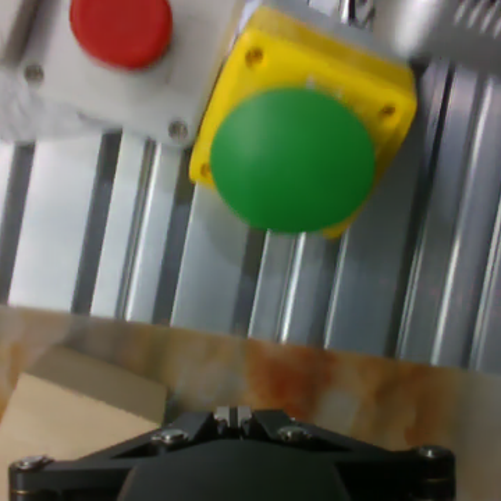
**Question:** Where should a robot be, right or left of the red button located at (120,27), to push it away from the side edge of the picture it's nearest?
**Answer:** Left.

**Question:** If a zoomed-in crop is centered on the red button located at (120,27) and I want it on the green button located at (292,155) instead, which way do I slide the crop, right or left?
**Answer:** Right.

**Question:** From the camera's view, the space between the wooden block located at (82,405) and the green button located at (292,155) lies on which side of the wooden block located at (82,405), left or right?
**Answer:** Right.

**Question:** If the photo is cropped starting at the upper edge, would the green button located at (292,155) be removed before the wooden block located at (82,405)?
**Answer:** Yes.

